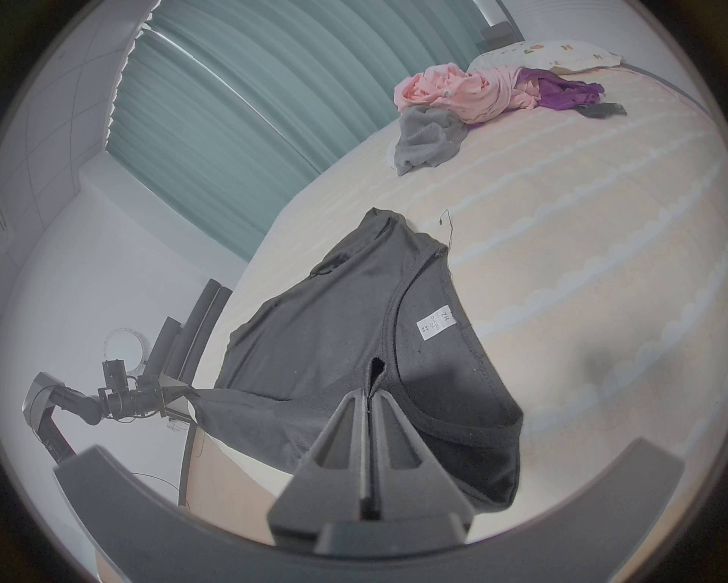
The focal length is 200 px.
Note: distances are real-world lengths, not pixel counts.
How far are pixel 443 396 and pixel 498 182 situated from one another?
250 millimetres

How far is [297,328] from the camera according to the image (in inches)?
11.69

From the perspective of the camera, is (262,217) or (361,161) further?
(262,217)

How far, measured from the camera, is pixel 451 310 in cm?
16.0

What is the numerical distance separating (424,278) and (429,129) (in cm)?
30.7

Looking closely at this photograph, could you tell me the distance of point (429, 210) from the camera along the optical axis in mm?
256

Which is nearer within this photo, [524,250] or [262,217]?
[524,250]

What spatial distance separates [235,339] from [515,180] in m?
0.659

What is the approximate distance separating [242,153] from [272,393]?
194.4 cm

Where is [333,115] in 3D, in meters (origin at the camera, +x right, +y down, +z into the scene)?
(-0.215, -1.226, 1.078)

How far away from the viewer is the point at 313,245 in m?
0.464

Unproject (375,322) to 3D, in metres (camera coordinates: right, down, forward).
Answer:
(0.012, 0.033, 0.203)

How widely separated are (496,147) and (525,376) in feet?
1.093

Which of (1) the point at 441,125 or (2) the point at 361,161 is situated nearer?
(1) the point at 441,125

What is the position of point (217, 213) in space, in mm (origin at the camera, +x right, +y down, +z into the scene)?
(-1667, -880, 1819)

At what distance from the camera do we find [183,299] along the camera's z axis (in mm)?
1613

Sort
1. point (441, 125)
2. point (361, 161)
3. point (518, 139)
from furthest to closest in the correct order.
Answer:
1. point (361, 161)
2. point (441, 125)
3. point (518, 139)

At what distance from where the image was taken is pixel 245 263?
7.838 feet

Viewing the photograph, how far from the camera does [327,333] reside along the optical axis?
247 mm

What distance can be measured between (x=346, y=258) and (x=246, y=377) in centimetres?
29.9

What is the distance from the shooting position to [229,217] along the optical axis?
1.874 meters

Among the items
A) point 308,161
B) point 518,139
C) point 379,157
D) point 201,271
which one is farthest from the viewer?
point 201,271

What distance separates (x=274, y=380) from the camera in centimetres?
26.8
